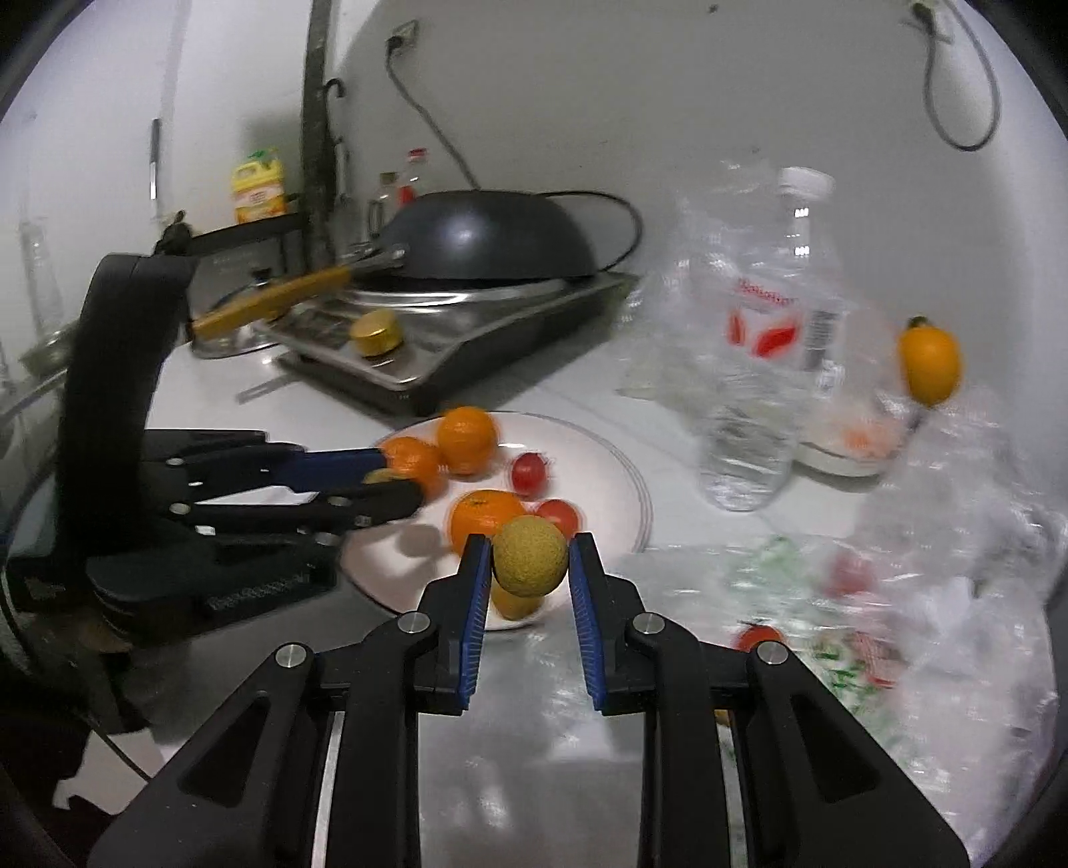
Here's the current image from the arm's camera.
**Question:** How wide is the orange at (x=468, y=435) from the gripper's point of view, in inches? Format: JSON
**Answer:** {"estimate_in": 1.5}

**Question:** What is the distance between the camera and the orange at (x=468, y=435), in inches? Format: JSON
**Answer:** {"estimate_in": 9.8}

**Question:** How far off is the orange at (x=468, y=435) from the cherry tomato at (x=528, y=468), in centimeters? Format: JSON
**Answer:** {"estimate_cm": 4.1}

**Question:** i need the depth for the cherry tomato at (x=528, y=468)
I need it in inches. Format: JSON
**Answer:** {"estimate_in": 9.6}

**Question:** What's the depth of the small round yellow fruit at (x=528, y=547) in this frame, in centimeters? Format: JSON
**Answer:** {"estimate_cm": 11.3}

